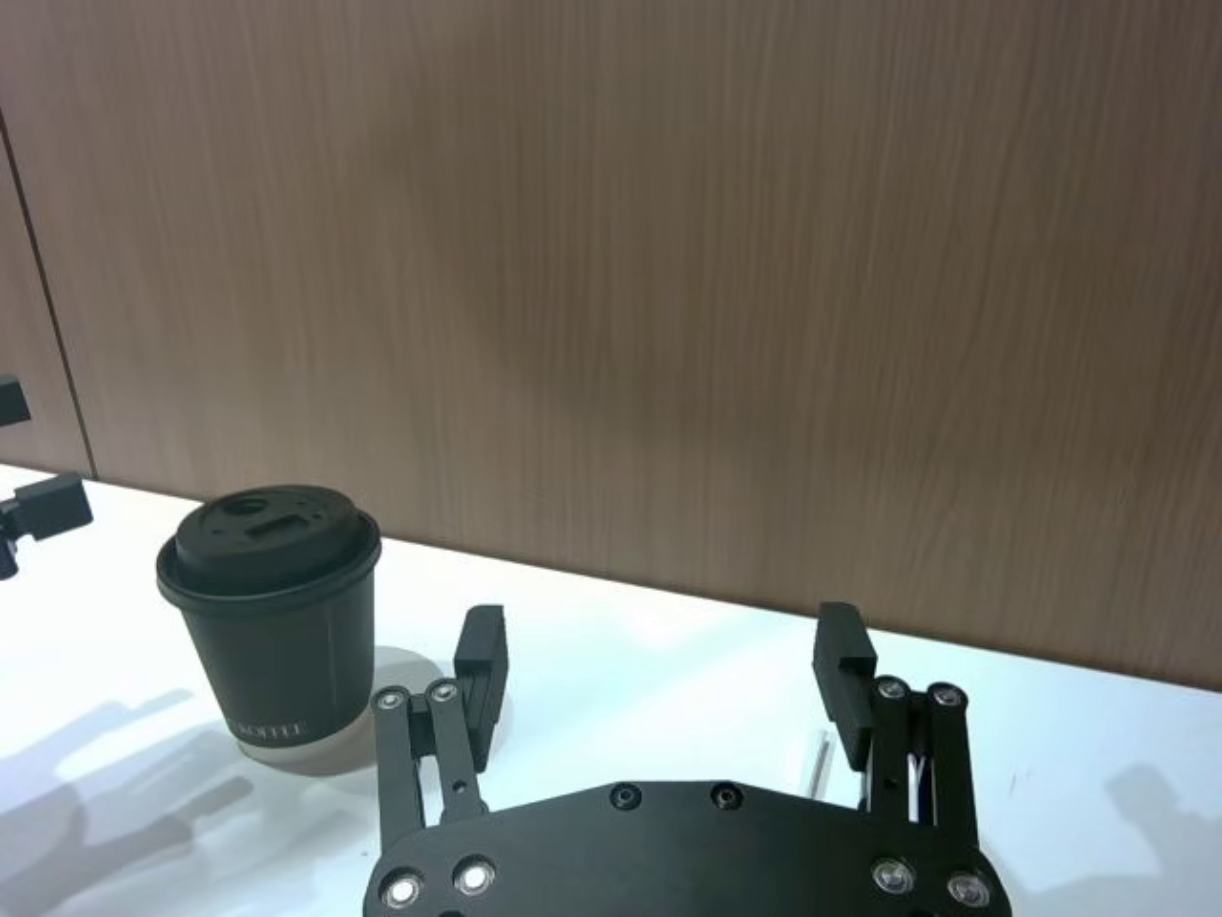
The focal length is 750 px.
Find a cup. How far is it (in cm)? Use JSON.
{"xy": [264, 572], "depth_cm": 29.3}
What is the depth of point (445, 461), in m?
0.499
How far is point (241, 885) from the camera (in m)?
0.281
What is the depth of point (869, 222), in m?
0.363
